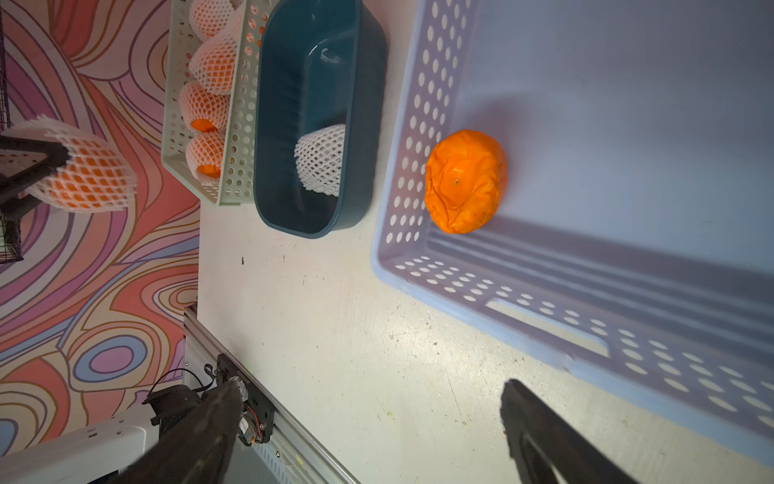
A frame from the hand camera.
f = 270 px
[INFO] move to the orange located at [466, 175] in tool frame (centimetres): 7.0 to the right / 3.7 up / 14.7 forward
